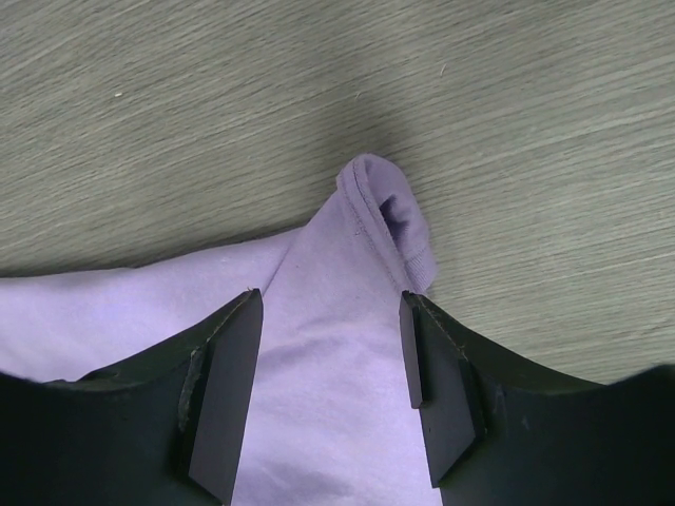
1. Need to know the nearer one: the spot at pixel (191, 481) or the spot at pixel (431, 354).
The spot at pixel (191, 481).
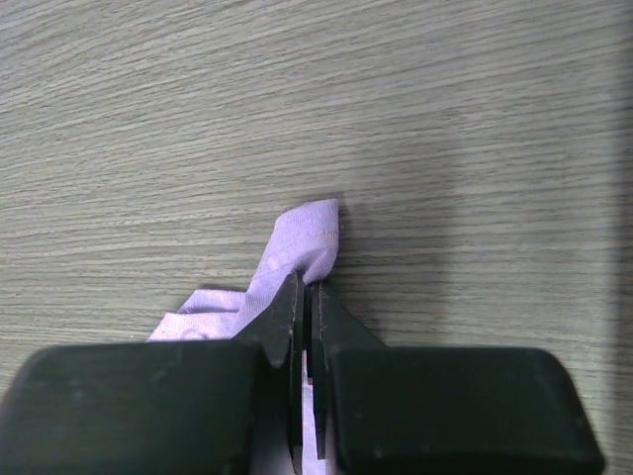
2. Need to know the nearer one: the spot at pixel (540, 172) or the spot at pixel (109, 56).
The spot at pixel (540, 172).
